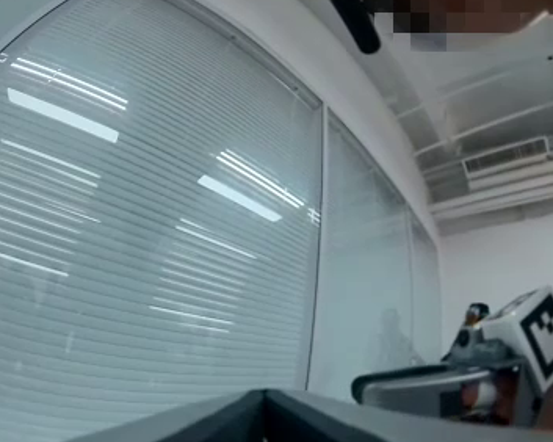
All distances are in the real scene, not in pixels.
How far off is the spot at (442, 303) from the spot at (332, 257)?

104.7 inches

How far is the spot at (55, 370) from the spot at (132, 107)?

29.6 inches

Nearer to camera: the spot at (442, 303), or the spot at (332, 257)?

the spot at (332, 257)

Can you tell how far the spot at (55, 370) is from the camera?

12.3 inches

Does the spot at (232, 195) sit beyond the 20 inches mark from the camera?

yes

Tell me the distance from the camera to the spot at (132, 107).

25.4 inches

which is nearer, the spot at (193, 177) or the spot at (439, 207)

the spot at (193, 177)

